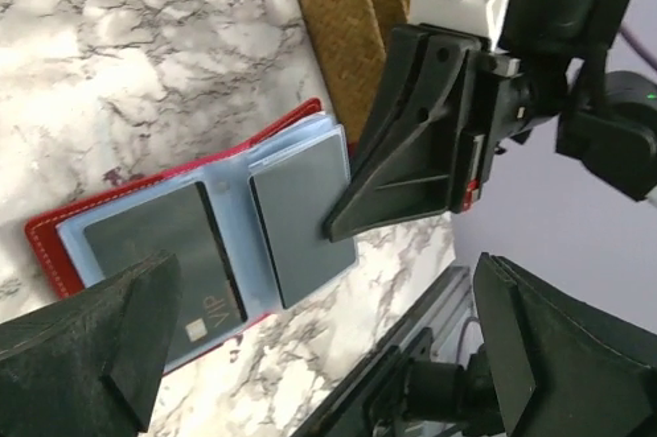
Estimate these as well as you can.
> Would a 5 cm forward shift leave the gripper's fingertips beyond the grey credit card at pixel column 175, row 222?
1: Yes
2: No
2
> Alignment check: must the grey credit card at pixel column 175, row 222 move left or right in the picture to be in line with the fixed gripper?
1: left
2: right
2
